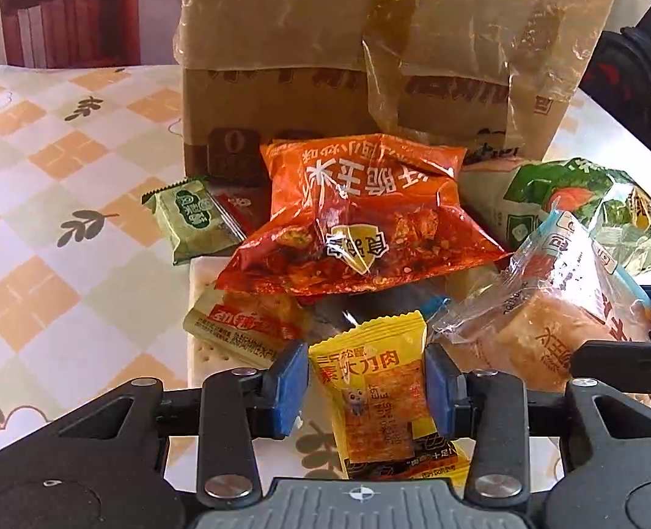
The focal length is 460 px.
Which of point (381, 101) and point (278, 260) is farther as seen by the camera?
point (381, 101)

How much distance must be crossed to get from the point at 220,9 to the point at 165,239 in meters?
0.147

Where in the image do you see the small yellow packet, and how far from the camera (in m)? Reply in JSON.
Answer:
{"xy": [377, 380], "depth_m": 0.143}

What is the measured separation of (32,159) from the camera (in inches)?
12.61

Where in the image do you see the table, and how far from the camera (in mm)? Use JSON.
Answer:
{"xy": [23, 172], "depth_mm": 309}

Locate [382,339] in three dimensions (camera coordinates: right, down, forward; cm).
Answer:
(1.8, 2.4, 14.6)

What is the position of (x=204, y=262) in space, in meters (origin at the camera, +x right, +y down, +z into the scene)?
(-0.069, -0.001, 0.255)

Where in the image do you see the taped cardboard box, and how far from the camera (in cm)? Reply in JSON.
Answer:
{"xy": [384, 32], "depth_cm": 25.0}

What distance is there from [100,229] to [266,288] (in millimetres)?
149

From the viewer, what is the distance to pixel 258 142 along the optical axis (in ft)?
0.991

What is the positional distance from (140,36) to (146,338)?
0.527 m

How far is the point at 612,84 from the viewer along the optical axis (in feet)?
3.591

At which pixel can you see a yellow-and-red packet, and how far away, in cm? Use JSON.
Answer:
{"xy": [243, 326], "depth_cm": 22.4}

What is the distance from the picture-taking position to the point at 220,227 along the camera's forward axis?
278 millimetres

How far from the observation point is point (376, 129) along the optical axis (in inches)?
12.12

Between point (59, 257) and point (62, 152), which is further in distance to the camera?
point (62, 152)

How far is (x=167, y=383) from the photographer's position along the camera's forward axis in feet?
0.725

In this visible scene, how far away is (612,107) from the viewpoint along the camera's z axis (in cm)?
112.4

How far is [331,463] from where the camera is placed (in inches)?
8.12

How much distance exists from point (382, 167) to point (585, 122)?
1.565 ft

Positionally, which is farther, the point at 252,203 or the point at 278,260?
the point at 252,203
